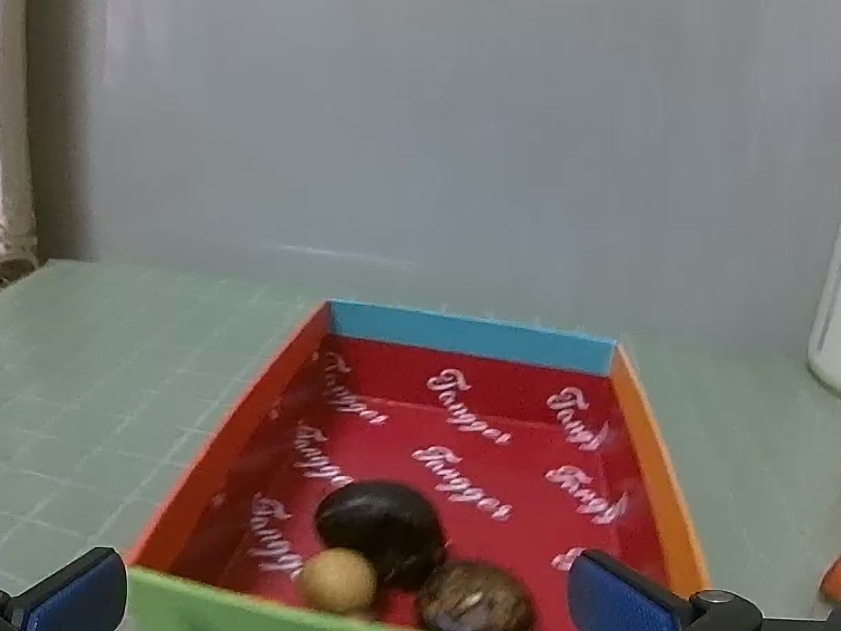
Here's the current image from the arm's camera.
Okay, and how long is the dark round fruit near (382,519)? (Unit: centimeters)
approximately 4.6cm
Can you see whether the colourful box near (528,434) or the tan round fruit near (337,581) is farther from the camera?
the colourful box
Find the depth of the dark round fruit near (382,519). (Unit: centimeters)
approximately 22.9cm
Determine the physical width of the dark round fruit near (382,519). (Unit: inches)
approximately 1.2in
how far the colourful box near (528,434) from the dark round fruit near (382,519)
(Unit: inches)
approximately 6.3in
